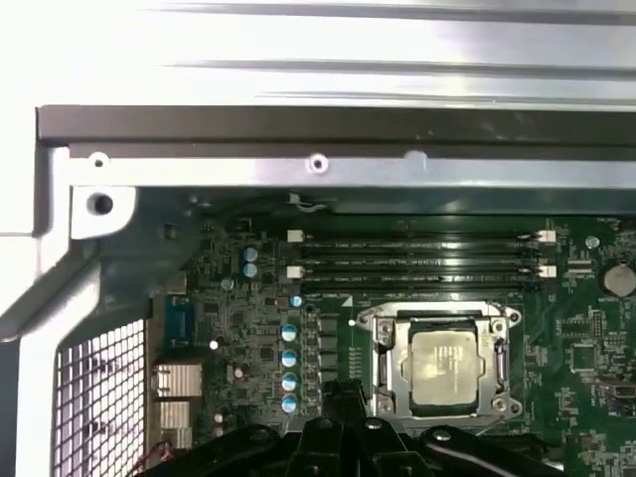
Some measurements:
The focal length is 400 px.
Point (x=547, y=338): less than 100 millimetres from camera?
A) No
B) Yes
A)
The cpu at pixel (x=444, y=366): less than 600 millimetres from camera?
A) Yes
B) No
A)
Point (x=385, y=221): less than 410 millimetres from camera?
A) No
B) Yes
B)
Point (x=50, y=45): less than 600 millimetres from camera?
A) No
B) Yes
B)
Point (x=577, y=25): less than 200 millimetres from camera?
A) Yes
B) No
B)
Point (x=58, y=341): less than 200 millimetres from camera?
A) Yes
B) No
A)
